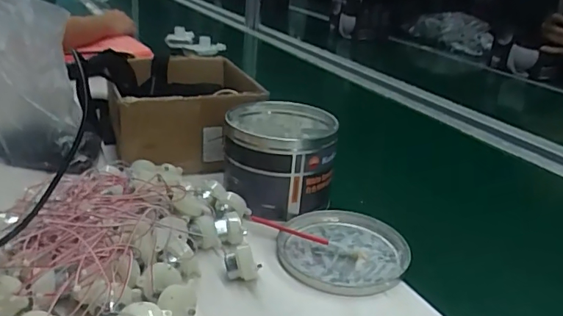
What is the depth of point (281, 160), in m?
0.533
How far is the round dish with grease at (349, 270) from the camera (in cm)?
50.4
